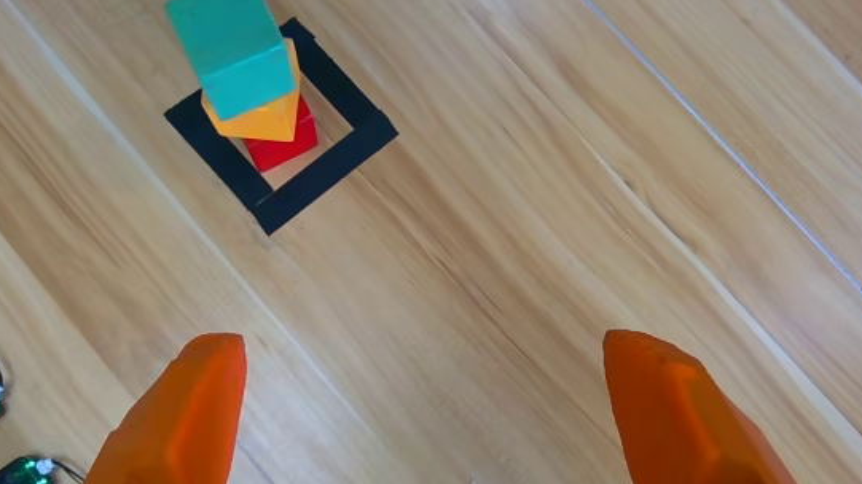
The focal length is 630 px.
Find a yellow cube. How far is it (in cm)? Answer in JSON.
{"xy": [271, 121], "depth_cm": 31.6}
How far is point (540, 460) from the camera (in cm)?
36.2
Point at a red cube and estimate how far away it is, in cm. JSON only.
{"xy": [268, 155], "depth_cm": 36.9}
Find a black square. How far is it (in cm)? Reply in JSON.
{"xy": [271, 206], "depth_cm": 37.6}
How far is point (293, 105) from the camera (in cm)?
32.6
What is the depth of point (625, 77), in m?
0.397
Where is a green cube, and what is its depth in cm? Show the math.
Position in the image: (222, 19)
Edge pixels: (191, 64), (276, 25)
Apparent size = sqrt((276 - 191)^2 + (64 - 25)^2) = 94 px
Real size ≈ 4.0 cm
Distance = focal length * real size / apparent size = 630 * 4.0 / 94 = 26.8 cm
